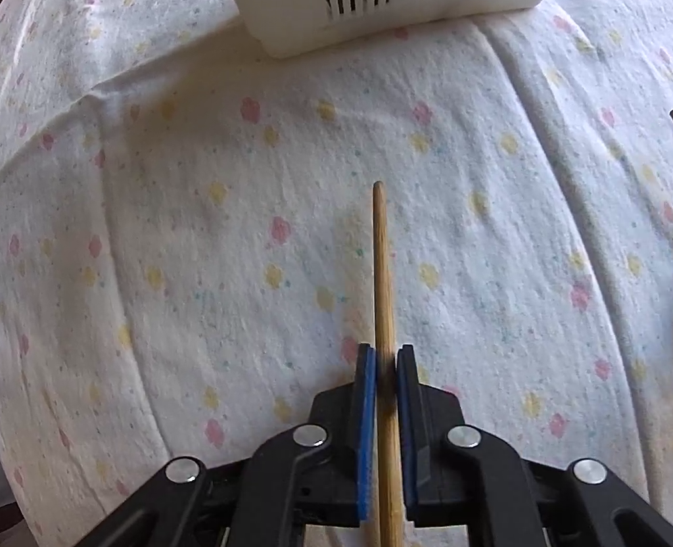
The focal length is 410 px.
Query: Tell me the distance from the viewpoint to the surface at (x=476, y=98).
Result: 141 millimeters or so.
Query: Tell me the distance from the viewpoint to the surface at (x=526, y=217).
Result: 135 millimeters or so.
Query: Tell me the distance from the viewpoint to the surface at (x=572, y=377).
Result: 127 millimeters or so.
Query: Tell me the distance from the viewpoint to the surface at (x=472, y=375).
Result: 132 millimeters or so.
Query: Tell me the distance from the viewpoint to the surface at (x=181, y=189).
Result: 151 millimeters or so.
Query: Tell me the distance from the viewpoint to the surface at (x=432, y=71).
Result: 143 millimeters or so.
